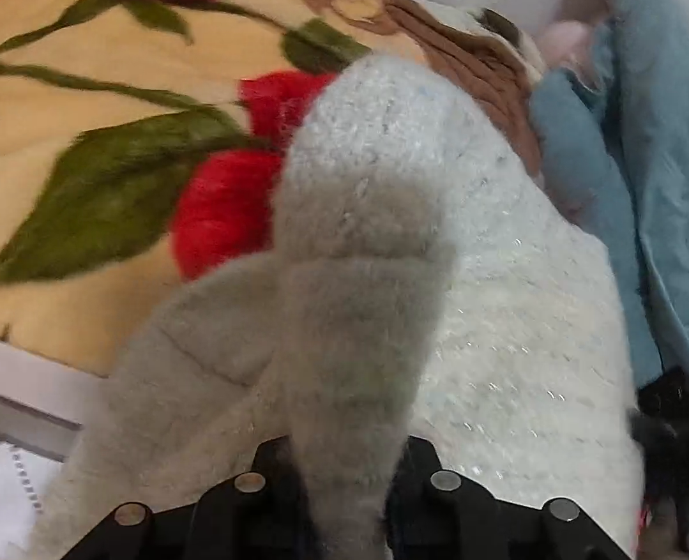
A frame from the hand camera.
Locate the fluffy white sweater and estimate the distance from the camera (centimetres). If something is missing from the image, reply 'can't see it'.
<499, 343>, 11.9cm
